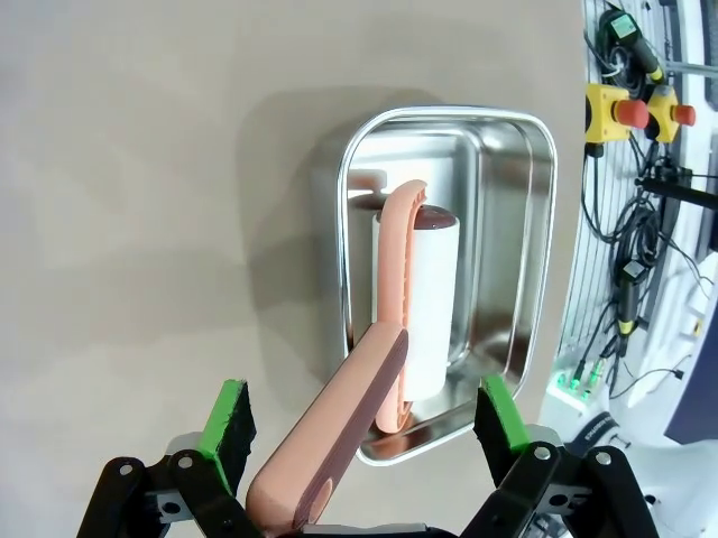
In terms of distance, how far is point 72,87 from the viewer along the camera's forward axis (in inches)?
5.13

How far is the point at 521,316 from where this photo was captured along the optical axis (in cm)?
23.7

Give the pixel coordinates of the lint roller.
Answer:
(417, 303)

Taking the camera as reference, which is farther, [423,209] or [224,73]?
[423,209]

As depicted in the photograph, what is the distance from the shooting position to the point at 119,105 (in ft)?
0.473

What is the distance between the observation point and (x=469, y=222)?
249mm

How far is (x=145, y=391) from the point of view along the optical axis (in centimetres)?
19.1

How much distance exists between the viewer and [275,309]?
21.2cm

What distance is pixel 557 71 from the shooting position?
0.248m

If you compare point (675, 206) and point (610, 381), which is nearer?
point (675, 206)

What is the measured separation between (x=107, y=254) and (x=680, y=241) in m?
0.988

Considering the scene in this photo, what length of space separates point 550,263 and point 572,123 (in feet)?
0.379

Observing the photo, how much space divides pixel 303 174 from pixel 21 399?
196mm

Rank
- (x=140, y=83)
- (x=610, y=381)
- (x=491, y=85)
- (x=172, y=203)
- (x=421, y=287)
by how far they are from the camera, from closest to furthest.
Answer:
(x=140, y=83), (x=172, y=203), (x=421, y=287), (x=491, y=85), (x=610, y=381)

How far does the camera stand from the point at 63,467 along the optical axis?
178mm

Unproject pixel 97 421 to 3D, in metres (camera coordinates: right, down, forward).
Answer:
(-0.145, 0.081, 0.182)

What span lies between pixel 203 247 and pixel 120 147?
6.2cm

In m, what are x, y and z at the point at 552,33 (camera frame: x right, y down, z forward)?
(0.141, -0.176, 0.235)
